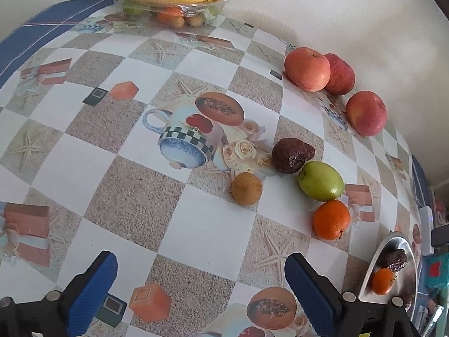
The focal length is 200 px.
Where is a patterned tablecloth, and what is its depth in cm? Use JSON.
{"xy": [129, 166], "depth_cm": 16.5}
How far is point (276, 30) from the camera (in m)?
0.293
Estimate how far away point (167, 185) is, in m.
0.167
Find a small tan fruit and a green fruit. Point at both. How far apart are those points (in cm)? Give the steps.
Small tan fruit: pixel (246, 188), depth ≈ 15.6 cm
Green fruit: pixel (321, 180), depth ≈ 16.2 cm
Difference in the image plane ≈ 7.5 cm
Depth difference = 16.2 − 15.6 = 0.6 cm
Straight-line distance = √(difference in the image plane² + depth difference²) = √(7.5² + 0.6²) = 7.5 cm
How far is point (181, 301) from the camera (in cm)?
13.9
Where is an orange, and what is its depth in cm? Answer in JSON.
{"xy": [331, 219], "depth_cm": 15.4}
